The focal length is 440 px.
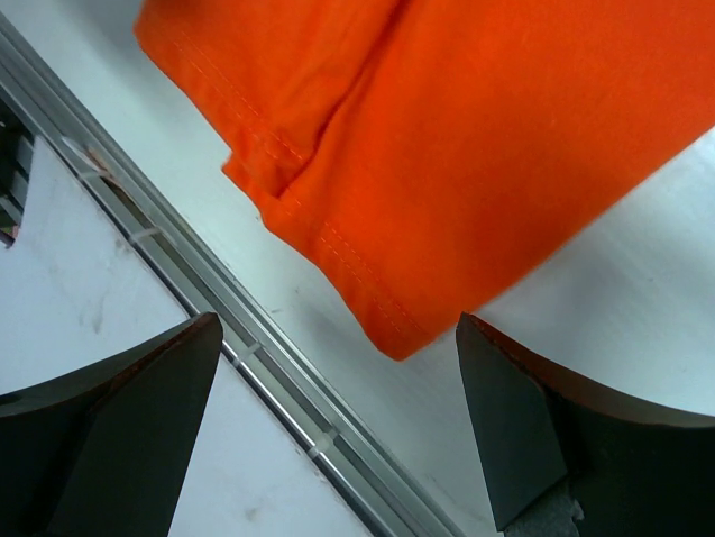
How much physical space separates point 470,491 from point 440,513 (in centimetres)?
2.3

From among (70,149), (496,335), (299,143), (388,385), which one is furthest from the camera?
(70,149)

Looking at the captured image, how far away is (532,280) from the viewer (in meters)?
0.154

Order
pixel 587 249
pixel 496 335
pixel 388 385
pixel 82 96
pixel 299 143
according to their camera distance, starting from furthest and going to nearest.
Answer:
1. pixel 82 96
2. pixel 388 385
3. pixel 299 143
4. pixel 587 249
5. pixel 496 335

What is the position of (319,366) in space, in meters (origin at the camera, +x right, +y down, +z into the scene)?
(-0.019, 0.048, 0.214)

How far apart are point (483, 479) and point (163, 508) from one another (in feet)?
0.436

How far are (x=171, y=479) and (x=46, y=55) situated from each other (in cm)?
26.0

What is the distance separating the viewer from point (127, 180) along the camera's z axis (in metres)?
0.250

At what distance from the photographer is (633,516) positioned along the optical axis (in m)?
0.060

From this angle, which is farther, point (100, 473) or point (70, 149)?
point (70, 149)

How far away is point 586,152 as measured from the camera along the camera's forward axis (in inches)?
5.23

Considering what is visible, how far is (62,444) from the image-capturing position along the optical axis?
6.9 centimetres

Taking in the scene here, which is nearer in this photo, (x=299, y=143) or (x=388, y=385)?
(x=299, y=143)

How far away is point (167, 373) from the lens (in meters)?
0.107

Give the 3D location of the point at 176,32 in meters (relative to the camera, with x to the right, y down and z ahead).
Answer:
(-0.076, -0.100, 0.185)

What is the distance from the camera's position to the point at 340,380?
0.684 feet

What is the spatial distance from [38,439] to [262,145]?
12.8 centimetres

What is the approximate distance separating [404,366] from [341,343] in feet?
0.103

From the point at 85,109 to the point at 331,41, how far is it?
0.171 m

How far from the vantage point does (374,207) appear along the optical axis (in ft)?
0.547

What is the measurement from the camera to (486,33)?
13.6 centimetres

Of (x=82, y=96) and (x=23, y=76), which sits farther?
(x=23, y=76)

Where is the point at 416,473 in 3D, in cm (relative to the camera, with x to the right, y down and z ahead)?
(2.8, 9.5, 20.2)
